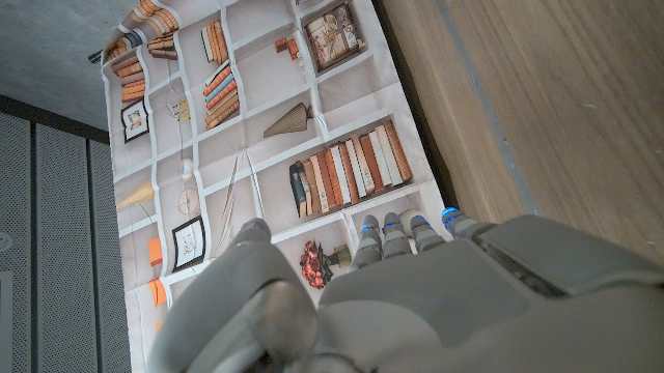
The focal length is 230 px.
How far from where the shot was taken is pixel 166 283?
585mm

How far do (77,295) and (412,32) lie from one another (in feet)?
5.025

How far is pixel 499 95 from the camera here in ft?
0.756

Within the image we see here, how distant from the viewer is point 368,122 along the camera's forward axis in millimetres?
510

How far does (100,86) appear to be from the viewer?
1038 millimetres

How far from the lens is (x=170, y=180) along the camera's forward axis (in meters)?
0.631

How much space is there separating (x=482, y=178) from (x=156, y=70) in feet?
2.962

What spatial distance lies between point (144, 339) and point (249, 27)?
80.6 cm

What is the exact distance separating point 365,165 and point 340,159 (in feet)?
0.193

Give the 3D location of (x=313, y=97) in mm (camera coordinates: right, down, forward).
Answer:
(-47, -225, 562)

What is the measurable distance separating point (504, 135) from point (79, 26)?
132.6 centimetres

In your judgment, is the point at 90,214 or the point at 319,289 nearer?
the point at 319,289

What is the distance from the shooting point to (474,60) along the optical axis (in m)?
0.256

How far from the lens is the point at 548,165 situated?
19.5 cm

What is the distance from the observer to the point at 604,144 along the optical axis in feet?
0.475

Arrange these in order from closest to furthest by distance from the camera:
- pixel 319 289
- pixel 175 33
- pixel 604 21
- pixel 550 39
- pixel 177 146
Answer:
pixel 604 21 < pixel 550 39 < pixel 319 289 < pixel 177 146 < pixel 175 33

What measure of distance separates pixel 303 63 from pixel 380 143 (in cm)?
29.5

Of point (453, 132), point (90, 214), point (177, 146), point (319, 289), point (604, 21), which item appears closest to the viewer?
point (604, 21)

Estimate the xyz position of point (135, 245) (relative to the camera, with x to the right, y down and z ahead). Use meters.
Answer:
(-0.544, 0.119, 0.633)

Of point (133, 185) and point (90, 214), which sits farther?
point (90, 214)

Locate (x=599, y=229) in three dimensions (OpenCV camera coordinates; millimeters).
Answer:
(192, 21, 166)

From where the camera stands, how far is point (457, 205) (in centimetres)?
44.5

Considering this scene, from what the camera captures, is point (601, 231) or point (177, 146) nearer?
point (601, 231)
